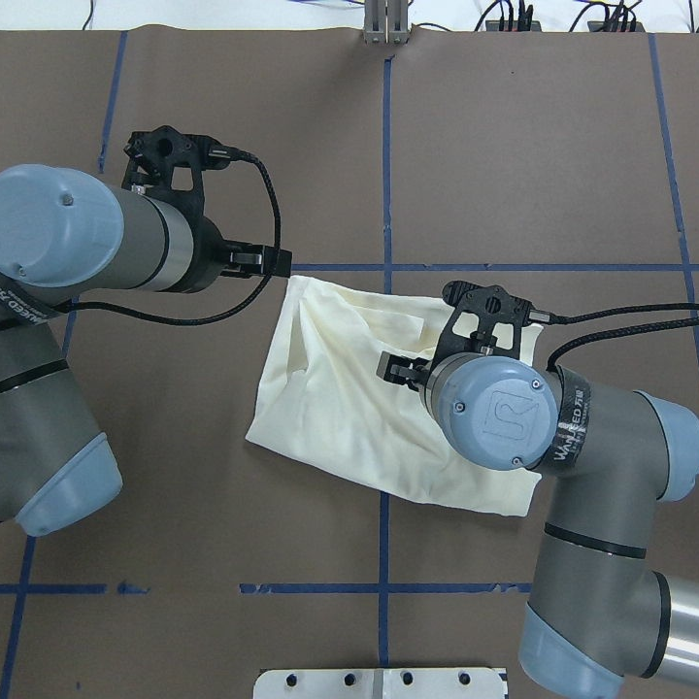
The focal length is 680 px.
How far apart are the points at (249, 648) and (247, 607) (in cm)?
4.2
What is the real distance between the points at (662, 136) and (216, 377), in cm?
70.7
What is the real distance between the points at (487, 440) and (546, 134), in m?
0.658
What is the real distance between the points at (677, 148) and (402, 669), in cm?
78.4
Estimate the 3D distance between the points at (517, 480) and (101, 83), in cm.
81.8
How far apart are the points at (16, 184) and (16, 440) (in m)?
0.173
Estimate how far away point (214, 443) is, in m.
0.814
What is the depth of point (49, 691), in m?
0.712
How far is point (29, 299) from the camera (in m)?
0.477
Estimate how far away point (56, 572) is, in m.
0.761
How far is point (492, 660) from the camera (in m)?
0.731
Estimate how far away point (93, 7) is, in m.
1.191
